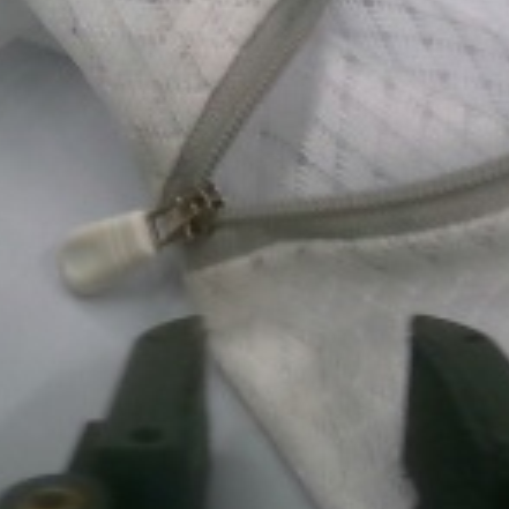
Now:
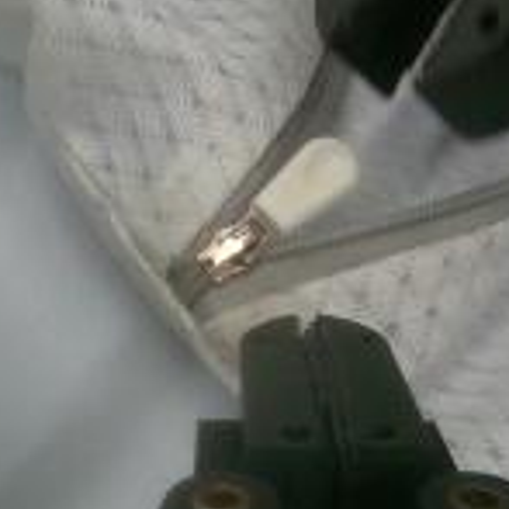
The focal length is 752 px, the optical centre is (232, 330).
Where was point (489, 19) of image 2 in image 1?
moved
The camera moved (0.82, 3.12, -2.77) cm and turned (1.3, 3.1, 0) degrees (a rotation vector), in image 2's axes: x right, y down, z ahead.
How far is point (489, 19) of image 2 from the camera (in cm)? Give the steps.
Match in image 1: it moved, so can't triangulate
Estimated depth ≈ 10.4 cm
